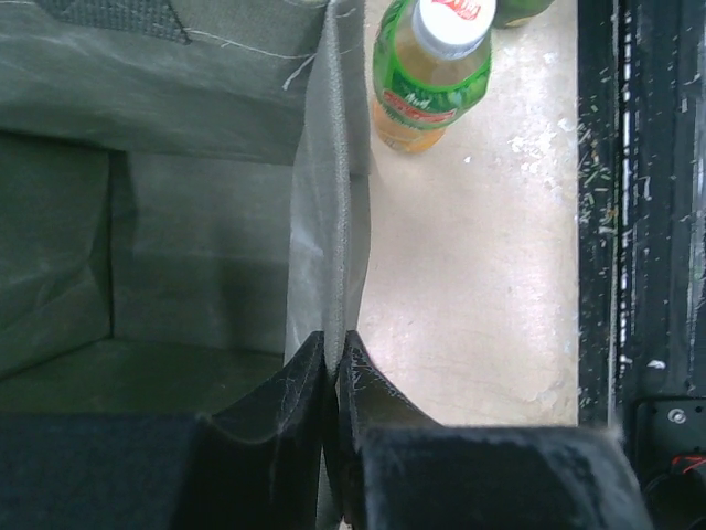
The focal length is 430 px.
Say the depth of the spot at <392, 409>. Answer in cm. Number only.
Answer: 8.1
What is the direct line distance between the spot at <392, 409> and the spot at <592, 278> in cm? Number only.
Answer: 38.6
Depth estimate for the spot at <512, 396>, please. Answer in cm. Number only.
Answer: 41.6
What's the camera's distance to the spot at <637, 368> in cm? Number only.
Answer: 40.2
How far off is the spot at <178, 241> from the spot at <527, 161> in cm? Number only.
Answer: 32.8
Taking 80 centimeters as the threshold, is the spot at <178, 241> beyond it from the camera?
Answer: Nope.
Based on this photo, what's the distance between the spot at <512, 396> and the spot at <637, 368> in cm? Number only.
Answer: 11.9
